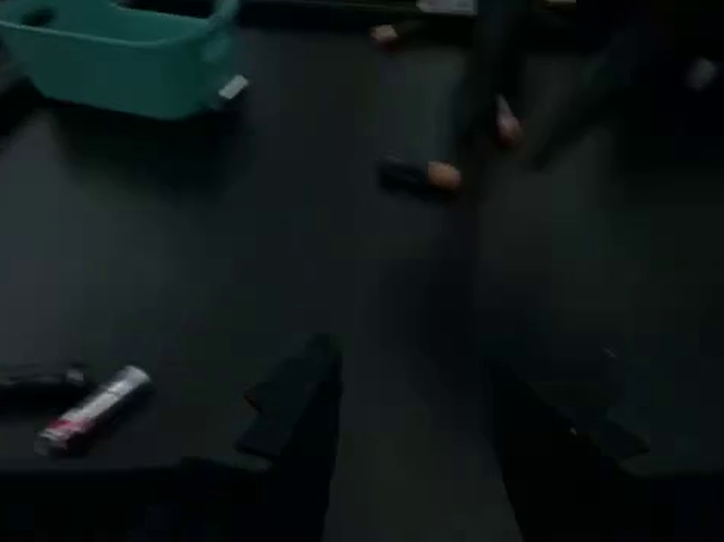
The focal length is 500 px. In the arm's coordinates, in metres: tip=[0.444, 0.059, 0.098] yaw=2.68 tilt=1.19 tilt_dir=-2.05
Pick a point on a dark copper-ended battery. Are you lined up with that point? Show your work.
Dark copper-ended battery: pixel (16, 384)
Going straight down, the gripper lands at: (380, 520)
Gap right in the picture ≈ -0.140 m
Gap up in the picture ≈ 0.044 m
Picture right, in the arm's axes = (cos(yaw), sin(yaw)) = (cos(2.68), sin(2.68)) = (-0.895, 0.445)
Picture up, in the arm's axes = (-sin(yaw), cos(yaw)) = (-0.445, -0.895)
Move = gap right × picture right + gap up × picture up = -0.140 × (-0.895, 0.445) + 0.044 × (-0.445, -0.895) = (0.106, -0.102) m
Target = tip + move = (0.444, 0.059) + (0.106, -0.102) = (0.550, -0.043) m
Length of the move = √(0.106² + (-0.102)²) = 0.147 m
Lined up (within 0.02 m)? 0.147 ≥ 0.02, so no
